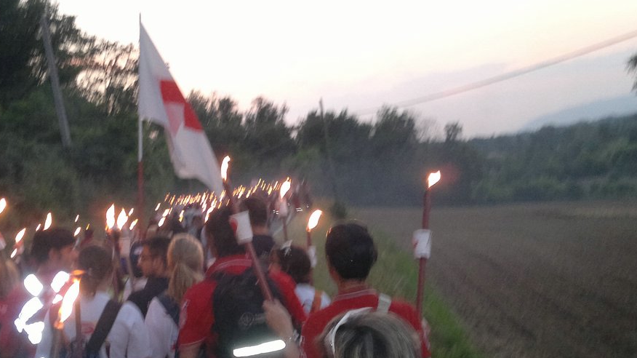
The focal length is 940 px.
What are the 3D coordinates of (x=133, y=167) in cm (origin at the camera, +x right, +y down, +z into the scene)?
(-744, -46, 3759)

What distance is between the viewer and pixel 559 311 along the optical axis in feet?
63.8

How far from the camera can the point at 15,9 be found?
3742cm

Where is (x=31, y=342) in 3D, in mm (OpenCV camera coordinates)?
(-1623, 923, 5204)

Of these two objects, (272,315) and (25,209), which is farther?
(25,209)

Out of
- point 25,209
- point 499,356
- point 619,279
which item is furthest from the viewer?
point 25,209

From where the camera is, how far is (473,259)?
2822cm

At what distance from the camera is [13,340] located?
201 inches

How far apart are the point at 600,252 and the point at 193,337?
23235 mm

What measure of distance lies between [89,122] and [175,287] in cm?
4045

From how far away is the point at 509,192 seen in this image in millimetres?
37538

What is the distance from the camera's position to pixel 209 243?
16.9 feet

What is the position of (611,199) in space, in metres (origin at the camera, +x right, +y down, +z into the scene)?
(9.37, 0.69, 30.97)

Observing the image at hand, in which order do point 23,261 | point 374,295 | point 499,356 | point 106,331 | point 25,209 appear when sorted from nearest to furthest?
point 374,295 → point 106,331 → point 23,261 → point 499,356 → point 25,209

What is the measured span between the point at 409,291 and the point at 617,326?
3843 mm

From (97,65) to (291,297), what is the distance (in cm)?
4055

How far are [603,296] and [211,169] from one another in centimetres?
1663

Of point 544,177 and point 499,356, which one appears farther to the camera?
point 544,177

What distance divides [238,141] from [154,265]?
142 ft

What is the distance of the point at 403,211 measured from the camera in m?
44.5

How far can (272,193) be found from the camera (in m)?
23.6

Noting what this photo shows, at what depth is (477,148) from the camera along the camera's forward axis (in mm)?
32326

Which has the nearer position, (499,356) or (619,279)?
(499,356)
